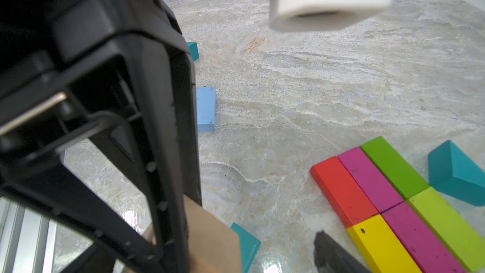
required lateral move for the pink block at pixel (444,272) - right
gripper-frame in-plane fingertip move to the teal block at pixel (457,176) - 8.7 in right, 1.5 in down
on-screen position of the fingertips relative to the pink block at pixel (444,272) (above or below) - above
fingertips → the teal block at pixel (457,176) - 9.6 in
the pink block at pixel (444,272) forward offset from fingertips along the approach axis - 1.6 in
